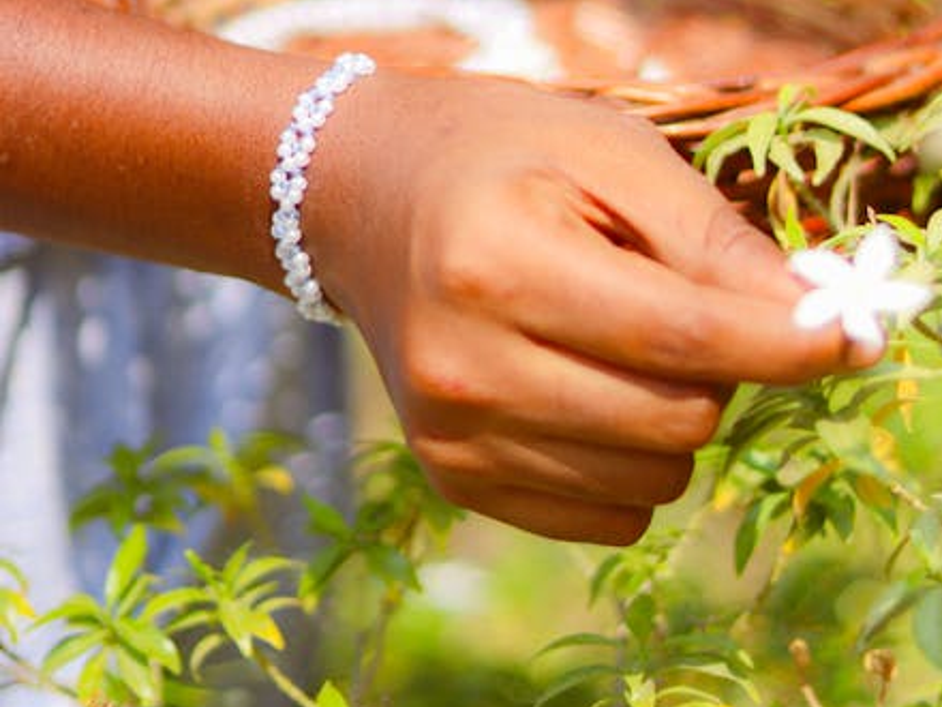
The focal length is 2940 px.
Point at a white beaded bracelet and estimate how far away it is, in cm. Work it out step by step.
Pixel: (298, 181)
Opposite edges: (302, 316), (343, 52)
Size in the image = √((343 - 302)² + (316 - 52)²) = 267 px
True size ≈ 5.4 cm
Depth = focal length × true size / size in the image = 2940 × 5.4 / 267 = 59.5 cm
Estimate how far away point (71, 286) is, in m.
0.79
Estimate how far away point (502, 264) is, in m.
0.54
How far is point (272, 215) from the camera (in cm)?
59.4
